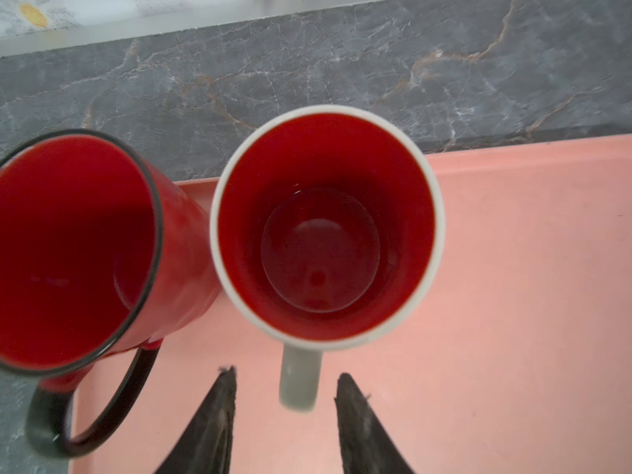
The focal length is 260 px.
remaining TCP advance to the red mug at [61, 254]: 0.060 meters.
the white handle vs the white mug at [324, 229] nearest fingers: The white handle.
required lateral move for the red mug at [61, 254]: Left.
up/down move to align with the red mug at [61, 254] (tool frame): Up 0.017 meters.
